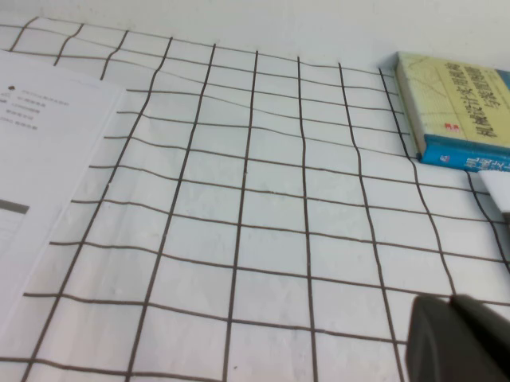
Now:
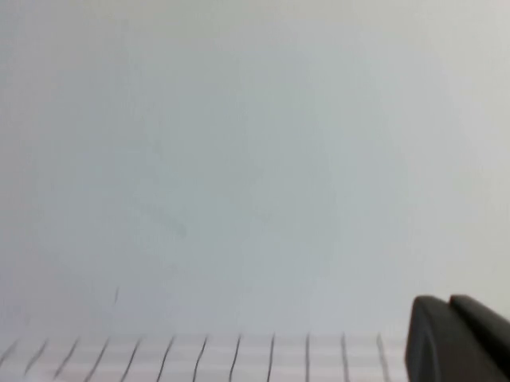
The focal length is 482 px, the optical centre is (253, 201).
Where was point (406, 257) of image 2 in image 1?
out of view
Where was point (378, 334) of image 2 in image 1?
[310, 35]
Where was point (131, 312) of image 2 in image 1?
out of view
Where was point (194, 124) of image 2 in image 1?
out of view
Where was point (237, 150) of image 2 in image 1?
out of view
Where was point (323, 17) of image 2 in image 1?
out of view
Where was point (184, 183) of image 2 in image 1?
out of view
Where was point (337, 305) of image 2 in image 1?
out of view
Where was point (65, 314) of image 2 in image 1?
out of view
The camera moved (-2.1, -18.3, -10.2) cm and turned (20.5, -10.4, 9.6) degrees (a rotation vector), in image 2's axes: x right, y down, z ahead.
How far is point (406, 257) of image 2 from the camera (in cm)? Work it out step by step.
Same point in image 1: out of view, so can't triangulate
Depth ≈ 60.4 cm
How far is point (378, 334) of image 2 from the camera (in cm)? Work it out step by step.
Same point in image 1: (310, 35)
Lens distortion: small
With the camera's turn undone = (310, 35) rotated by (-20.5, 10.4, -9.6) degrees = (382, 197)
Disparity in y = 197 - 334 = -137 px
Pixels from centre = 197 - 201 = -4 px
Depth = (focal length · move down - pixels from centre · move ahead) / disparity = (482 · (-18.3) - (-4) · (-10.2)) / (-137) = (-8820.6 - 40.8) / (-137) = -8861.4 / (-137) = 64.7 cm
